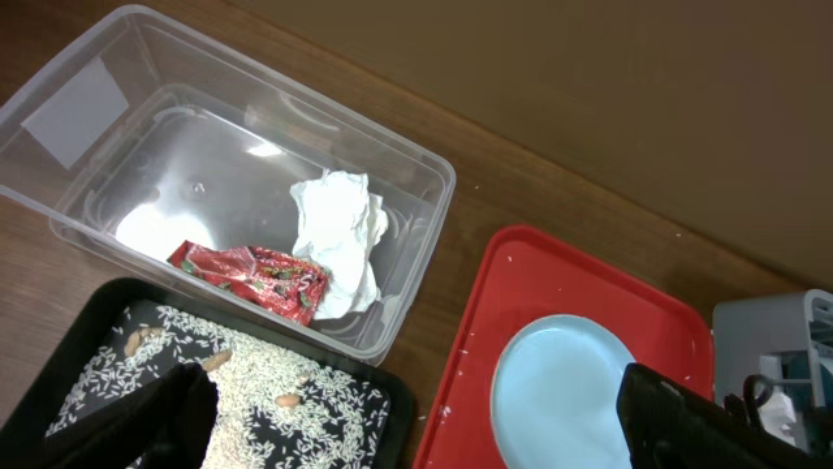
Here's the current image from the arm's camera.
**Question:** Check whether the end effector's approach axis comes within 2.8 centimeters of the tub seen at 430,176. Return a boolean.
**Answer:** False

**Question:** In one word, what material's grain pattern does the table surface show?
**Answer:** Wood

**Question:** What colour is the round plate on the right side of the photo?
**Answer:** Pale blue

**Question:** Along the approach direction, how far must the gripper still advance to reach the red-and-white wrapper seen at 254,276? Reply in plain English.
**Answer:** Depth-wise, along the approach, the red-and-white wrapper seen at 254,276 lies in front of the fingers by 25.1 centimeters.

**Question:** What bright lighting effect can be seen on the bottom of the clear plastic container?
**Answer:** Glare from reflected light

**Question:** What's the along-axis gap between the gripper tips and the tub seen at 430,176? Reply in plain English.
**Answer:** To be level with the tub seen at 430,176, the gripper must still advance 31.2 centimeters.

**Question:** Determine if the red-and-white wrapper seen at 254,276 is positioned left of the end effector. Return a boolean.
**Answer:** True

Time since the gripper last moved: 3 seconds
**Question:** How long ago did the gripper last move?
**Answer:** 3 seconds

